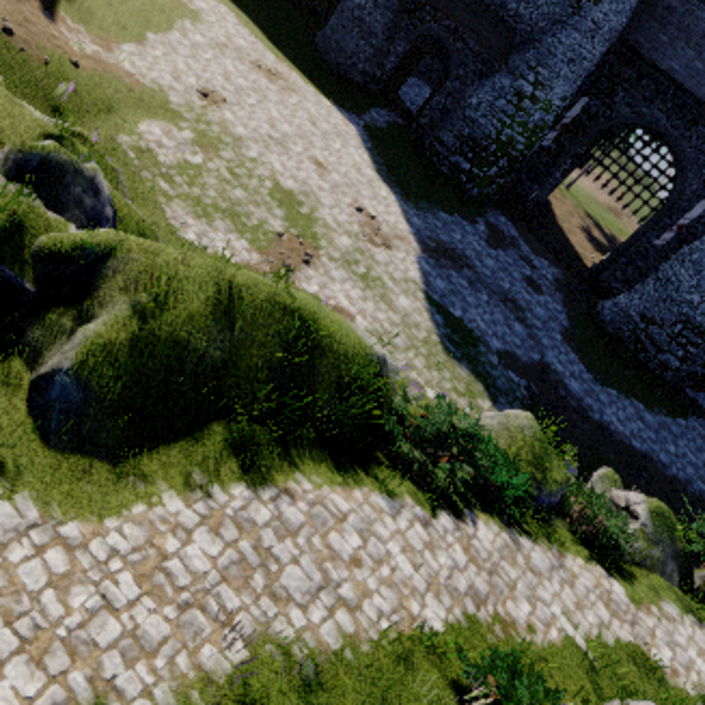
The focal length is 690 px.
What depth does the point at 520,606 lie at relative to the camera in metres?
12.7

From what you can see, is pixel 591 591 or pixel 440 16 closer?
pixel 591 591

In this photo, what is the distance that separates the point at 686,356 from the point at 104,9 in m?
27.0

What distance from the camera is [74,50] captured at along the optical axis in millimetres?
19884

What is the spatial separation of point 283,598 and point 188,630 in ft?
4.76

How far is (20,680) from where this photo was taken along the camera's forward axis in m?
6.81

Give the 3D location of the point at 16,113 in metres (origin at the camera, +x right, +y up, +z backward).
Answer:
(-6.79, 4.84, -12.82)

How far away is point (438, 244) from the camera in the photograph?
2701 cm

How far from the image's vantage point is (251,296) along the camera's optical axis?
1131 cm

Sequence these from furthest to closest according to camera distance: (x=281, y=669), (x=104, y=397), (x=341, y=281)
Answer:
(x=341, y=281), (x=104, y=397), (x=281, y=669)

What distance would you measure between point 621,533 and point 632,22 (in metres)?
24.0

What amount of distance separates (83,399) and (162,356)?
4.40 ft

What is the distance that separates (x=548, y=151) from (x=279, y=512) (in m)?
29.6

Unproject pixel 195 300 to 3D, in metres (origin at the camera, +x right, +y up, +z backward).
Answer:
(-2.48, 0.82, -10.42)

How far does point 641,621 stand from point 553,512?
99.7 inches

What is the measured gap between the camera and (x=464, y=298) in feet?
81.9

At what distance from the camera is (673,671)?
14.6 m

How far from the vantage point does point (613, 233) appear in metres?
43.7

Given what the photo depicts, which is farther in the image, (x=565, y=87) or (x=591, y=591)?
(x=565, y=87)

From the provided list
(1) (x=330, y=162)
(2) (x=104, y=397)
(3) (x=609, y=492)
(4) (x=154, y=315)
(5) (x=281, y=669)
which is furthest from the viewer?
(1) (x=330, y=162)

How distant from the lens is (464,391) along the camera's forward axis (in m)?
20.9

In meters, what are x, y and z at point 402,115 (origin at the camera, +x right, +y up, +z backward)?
(2.27, 11.95, -34.53)

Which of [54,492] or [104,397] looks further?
[104,397]
